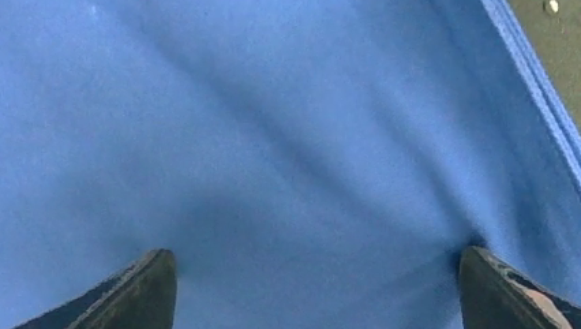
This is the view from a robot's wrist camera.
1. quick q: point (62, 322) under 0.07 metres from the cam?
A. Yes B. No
B
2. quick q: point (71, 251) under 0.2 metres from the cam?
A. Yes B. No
A
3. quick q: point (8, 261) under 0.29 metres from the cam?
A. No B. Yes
B
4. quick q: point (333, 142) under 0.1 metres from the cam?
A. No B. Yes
A
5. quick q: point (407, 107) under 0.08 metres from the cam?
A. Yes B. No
B
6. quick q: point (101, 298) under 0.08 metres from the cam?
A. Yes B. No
B
